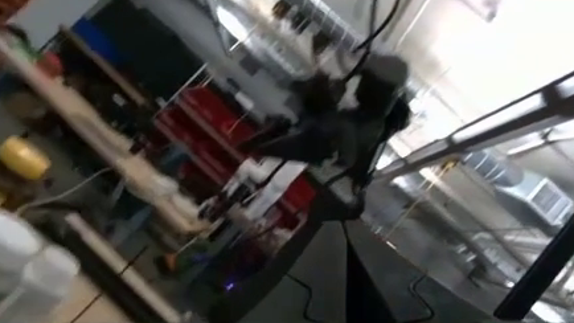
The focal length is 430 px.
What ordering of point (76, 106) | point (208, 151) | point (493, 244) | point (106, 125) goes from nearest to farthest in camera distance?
1. point (76, 106)
2. point (106, 125)
3. point (208, 151)
4. point (493, 244)

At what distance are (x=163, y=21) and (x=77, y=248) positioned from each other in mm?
3773

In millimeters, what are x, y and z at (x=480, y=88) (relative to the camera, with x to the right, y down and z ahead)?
(1418, -536, 3071)

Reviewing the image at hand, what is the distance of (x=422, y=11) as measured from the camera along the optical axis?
2.963 meters

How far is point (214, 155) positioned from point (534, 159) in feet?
8.611

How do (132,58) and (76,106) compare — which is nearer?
(76,106)

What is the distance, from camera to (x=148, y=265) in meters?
3.177

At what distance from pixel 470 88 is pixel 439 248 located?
185.2 cm

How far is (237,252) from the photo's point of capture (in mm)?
2736

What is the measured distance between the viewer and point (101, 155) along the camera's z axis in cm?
195.8

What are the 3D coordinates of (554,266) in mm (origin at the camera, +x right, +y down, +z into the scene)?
(456, 179, 700)

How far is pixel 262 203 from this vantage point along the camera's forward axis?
7.840 feet

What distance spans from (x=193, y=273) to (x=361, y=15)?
2410 mm

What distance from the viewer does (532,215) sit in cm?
332.2

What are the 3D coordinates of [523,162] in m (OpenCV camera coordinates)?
(1.950, 0.005, 3.436)

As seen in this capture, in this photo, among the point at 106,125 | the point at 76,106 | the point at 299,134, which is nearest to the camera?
the point at 299,134

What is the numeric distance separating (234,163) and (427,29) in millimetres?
1882

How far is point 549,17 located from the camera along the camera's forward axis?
2.280m

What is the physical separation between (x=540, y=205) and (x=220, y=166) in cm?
259.1

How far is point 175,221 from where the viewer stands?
1921 mm

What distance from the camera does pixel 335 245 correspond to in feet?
0.289

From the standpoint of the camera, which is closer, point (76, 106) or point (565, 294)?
point (76, 106)

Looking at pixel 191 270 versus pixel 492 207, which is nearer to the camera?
pixel 191 270
